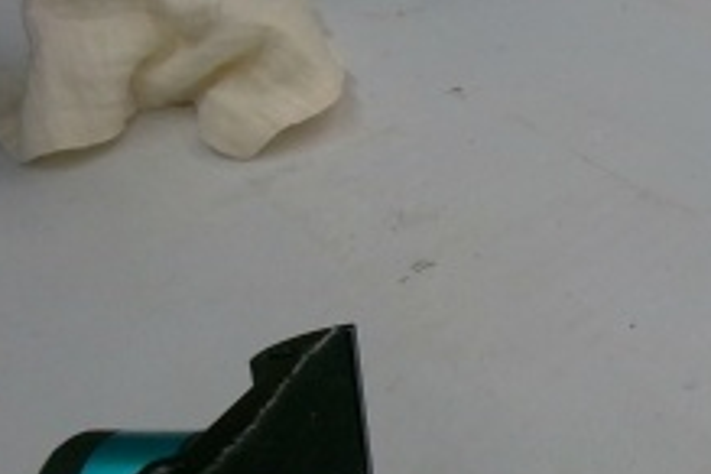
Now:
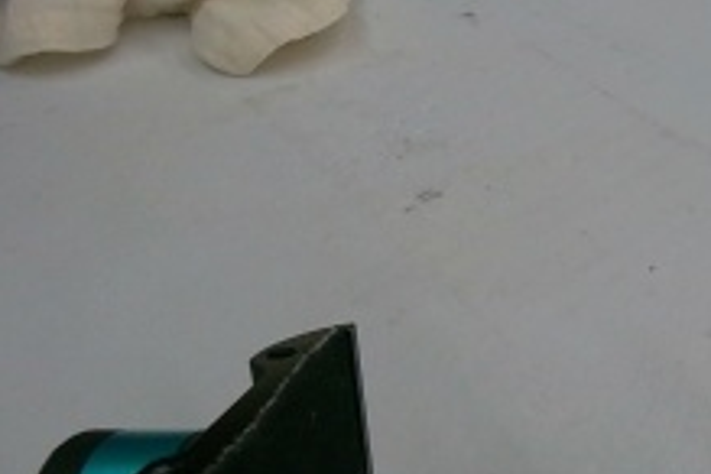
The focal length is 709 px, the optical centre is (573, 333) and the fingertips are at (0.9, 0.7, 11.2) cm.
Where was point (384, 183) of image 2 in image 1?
[380, 255]
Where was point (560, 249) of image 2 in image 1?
[546, 312]
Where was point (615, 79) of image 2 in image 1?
[595, 145]
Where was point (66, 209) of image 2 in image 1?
[84, 294]
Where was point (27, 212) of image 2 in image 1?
[48, 298]
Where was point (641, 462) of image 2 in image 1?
out of view
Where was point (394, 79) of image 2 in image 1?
[388, 156]
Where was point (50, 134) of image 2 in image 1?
[67, 224]
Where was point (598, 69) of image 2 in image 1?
[579, 136]
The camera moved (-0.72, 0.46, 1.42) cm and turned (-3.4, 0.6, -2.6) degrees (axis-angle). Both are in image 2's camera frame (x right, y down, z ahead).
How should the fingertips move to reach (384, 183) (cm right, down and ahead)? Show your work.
Match in image 1: (380, 255)
Lens distortion: small
With the camera's turn undone = (380, 255) rotated by (3.4, -0.6, 2.6) degrees = (375, 203)
Disparity in y = 203 - 183 = 20 px
Pixels from centre = 203 - 333 = -130 px
Depth = (focal length * move down - pixels from centre * move ahead) / disparity = (709 * 0.46 - (-130) * 1.42) / 20 = (326.14 - (-184.6)) / 20 = 510.74 / 20 = 25.5 cm
Right of the camera = (x - centre x) * depth / focal length = (384 - 573) * 25.5 / 709 = -6.8 cm
Down from the camera = (y - centre y) * depth / focal length = (183 - 333) * 25.5 / 709 = -5.4 cm
Offset = (right, down, depth) - fingertips = (-6.8, -5.4, 25.5) - (0.9, 0.7, 11.2) = (-7.7, -6.1, 14.3) cm
Between the fingers? no
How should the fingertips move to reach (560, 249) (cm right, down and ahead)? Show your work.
Match in image 1: (546, 312)
Lens distortion: small
With the camera's turn undone = (546, 312) rotated by (3.4, -0.6, 2.6) degrees = (540, 268)
Disparity in x = 540 - 560 = -20 px
Pixels from centre = 540 - 573 = -33 px
Depth = (focal length * move right - pixels from centre * move ahead) / disparity = (709 * (-0.72) - (-33) * 1.42) / (-20) = (-510.48 - (-46.86)) / (-20) = -463.62 / (-20) = 23.2 cm
Right of the camera = (x - centre x) * depth / focal length = (560 - 573) * 23.2 / 709 = -0.4 cm
Down from the camera = (y - centre y) * depth / focal length = (249 - 333) * 23.2 / 709 = -2.7 cm
Offset = (right, down, depth) - fingertips = (-0.4, -2.7, 23.2) - (0.9, 0.7, 11.2) = (-1.3, -3.4, 12.0) cm
Between the fingers? no
